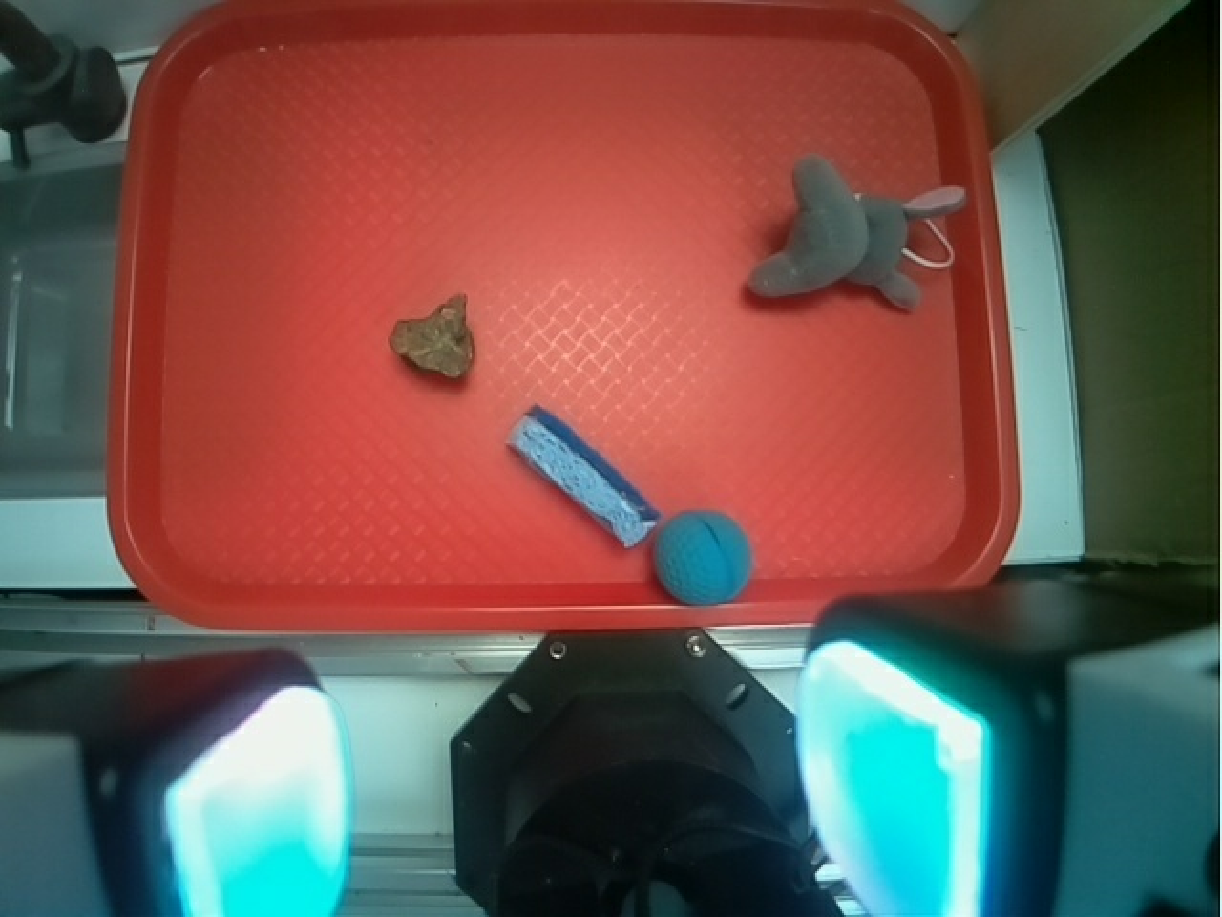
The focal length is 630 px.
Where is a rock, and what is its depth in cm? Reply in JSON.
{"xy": [432, 341], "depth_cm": 25.3}
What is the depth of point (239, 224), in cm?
28.2
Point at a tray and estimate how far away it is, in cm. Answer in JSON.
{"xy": [287, 556], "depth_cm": 27.6}
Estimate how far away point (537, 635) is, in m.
0.278
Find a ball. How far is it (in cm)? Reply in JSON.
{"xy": [701, 556], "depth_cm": 25.3}
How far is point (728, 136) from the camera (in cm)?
29.0
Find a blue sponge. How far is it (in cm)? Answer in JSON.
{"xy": [579, 474], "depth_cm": 25.5}
